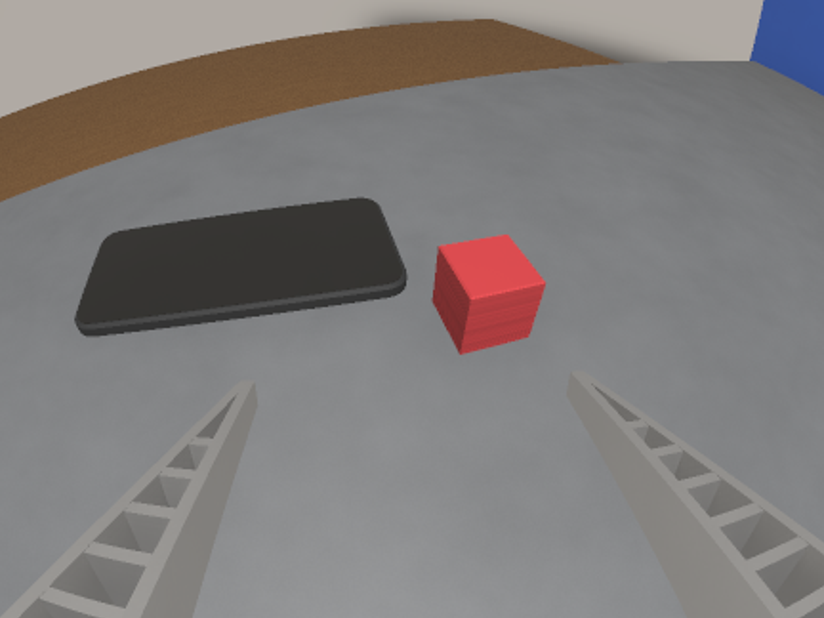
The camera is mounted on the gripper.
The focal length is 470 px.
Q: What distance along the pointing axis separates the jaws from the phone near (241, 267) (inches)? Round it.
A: Close to 4 in.
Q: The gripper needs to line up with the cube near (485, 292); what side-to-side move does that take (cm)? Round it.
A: I'd say 3 cm right.
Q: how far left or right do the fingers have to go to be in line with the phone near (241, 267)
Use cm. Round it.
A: About 7 cm left, I think.
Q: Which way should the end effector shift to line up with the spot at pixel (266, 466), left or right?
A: It's left for the spot at pixel (266, 466).
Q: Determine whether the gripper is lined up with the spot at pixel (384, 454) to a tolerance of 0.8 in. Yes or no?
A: no
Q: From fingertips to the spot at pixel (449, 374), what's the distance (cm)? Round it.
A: approx 7 cm
